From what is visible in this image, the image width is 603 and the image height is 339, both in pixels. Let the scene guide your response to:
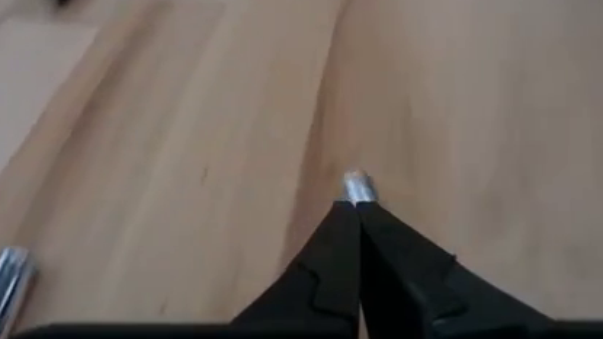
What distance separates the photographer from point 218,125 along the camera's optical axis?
6.30 inches

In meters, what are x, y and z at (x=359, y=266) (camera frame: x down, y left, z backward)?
(0.015, -0.009, -0.074)

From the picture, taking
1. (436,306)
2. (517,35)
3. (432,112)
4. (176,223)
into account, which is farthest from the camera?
(517,35)

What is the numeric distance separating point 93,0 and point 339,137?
126 mm

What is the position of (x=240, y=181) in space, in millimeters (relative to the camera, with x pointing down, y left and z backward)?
(3, 19, -148)

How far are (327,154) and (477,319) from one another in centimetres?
9.8

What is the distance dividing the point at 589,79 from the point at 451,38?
52mm

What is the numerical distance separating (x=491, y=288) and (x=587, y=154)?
110 mm

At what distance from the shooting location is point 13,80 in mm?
174

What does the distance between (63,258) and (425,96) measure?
0.126m

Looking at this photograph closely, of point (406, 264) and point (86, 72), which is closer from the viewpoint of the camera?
point (406, 264)

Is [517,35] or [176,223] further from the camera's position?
[517,35]

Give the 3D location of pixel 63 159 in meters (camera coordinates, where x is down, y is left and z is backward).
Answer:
(-0.003, 0.077, -0.154)

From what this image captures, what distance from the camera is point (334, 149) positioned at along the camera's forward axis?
0.505 ft

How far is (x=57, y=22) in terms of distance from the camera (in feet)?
0.627

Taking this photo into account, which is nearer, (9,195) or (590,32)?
(9,195)

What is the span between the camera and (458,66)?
173 mm

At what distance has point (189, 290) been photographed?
0.129 meters

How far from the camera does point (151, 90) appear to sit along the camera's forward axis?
16.9 cm

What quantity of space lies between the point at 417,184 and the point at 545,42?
0.288 ft

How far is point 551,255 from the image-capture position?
132 mm

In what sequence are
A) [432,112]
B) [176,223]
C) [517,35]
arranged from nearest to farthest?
[176,223] < [432,112] < [517,35]

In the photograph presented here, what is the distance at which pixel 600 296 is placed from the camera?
0.126m
